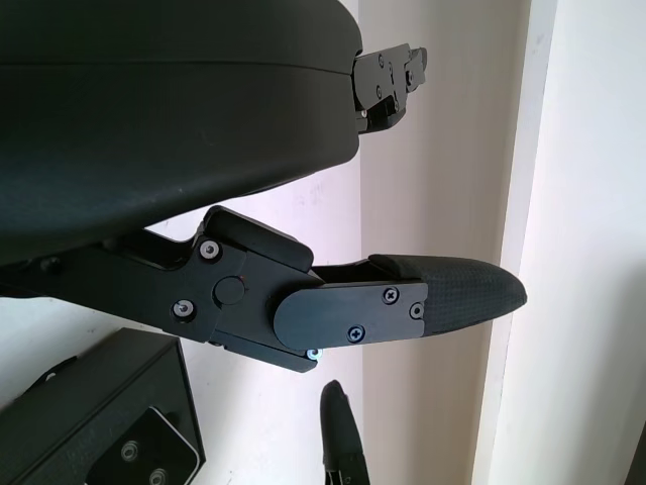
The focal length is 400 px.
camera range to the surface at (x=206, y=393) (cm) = 22.2
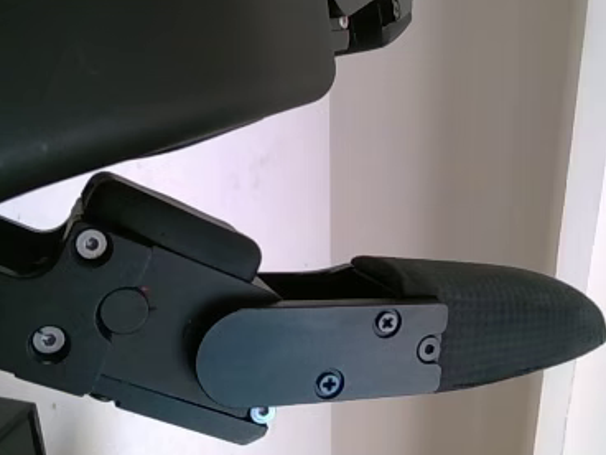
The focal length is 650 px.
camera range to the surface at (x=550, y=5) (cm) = 37.5
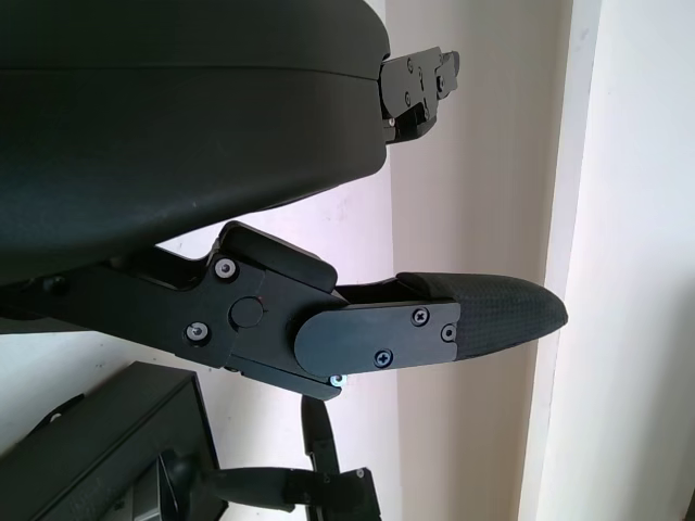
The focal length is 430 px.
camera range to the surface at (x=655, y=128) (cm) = 35.6
